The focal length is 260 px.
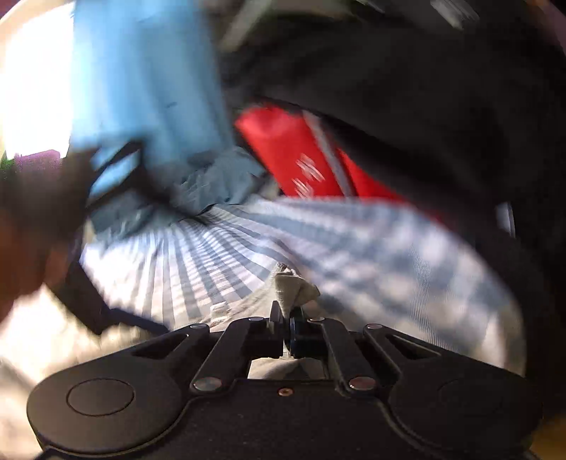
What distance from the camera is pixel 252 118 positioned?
1.709 feet

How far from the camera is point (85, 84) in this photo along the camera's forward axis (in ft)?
3.194

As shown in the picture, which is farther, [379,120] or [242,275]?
[242,275]

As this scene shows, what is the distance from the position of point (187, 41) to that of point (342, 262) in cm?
157.4

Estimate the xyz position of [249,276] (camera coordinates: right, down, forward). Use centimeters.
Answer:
(-4.4, 3.9, 31.5)

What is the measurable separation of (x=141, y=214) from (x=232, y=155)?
49.3 cm

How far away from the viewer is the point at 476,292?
6.14 inches

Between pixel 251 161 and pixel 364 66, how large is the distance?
0.930m

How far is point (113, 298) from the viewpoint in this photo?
1.181 feet

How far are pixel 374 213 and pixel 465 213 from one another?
0.496 feet

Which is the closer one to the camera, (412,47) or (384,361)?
(384,361)

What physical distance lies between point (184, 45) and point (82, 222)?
1.550 meters

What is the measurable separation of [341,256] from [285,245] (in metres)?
0.109

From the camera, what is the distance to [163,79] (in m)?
1.189

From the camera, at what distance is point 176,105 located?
128.1 cm

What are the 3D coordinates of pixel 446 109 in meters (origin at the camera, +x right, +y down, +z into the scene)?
(0.119, -0.099, 0.151)

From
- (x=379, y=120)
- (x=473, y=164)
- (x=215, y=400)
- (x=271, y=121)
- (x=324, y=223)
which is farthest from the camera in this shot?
(x=271, y=121)

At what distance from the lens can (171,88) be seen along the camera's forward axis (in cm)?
122.7

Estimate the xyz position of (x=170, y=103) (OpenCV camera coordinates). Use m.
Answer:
(-0.672, -0.814, 1.275)

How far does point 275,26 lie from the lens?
331mm

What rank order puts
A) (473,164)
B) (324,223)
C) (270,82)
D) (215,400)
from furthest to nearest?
(324,223), (270,82), (473,164), (215,400)

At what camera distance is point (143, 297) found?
338 mm

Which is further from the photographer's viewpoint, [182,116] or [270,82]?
[182,116]
